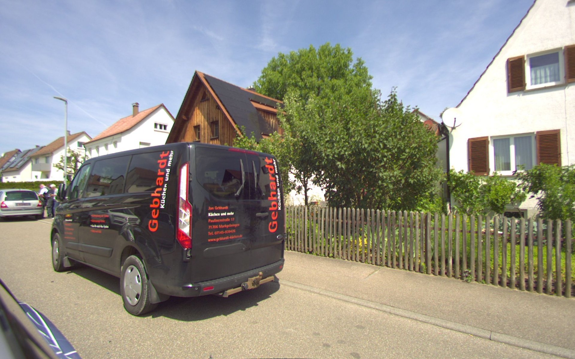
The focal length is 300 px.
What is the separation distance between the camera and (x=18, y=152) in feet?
212

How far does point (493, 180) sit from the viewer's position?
35.5 ft

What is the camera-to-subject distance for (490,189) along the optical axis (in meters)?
10.8

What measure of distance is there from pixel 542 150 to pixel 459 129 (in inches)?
103

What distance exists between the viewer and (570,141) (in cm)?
965

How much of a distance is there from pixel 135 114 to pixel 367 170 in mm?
37319

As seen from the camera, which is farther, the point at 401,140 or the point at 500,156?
the point at 500,156

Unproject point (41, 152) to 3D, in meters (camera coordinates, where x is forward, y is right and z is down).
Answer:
(49.41, -39.94, -4.18)

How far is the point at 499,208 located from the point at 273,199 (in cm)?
892

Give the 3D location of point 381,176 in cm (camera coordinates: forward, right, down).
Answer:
(595, 196, -3)

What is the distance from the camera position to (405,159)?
612cm

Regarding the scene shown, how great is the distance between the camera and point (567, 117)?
31.8 feet

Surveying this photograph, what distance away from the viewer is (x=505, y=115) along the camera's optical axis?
10.7 metres

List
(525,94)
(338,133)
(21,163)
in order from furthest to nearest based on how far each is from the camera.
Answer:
(21,163)
(525,94)
(338,133)

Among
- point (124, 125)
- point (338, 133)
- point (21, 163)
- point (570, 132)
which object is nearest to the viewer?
point (338, 133)

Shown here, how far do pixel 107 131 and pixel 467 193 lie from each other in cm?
4199

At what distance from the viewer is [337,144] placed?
6.43 m

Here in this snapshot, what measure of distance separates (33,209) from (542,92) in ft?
68.4

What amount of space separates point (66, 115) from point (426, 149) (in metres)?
18.5

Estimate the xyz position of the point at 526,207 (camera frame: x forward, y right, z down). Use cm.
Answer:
(1027, 837, 97)

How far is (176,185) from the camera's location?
3.08m

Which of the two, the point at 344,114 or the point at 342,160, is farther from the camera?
the point at 344,114

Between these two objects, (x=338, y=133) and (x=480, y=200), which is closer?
(x=338, y=133)
